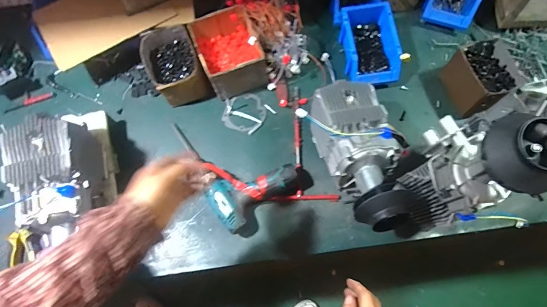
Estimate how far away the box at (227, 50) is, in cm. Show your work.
Edge pixels: (217, 10), (248, 92)
Real span ≈ 20.4 cm
Span in pixels = √((248 − 217)² + (92 − 10)²) = 88 px
Focal length ≈ 300 px
Depth = focal length × real span / span in pixels = 300 × 20.4 / 88 = 69.5 cm
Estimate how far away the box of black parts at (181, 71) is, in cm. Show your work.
Edge pixels: (157, 29), (189, 103)
Real span ≈ 19.1 cm
Span in pixels = √((189 − 157)² + (103 − 29)²) = 81 px
Depth = focal length × real span / span in pixels = 300 × 19.1 / 81 = 70.7 cm
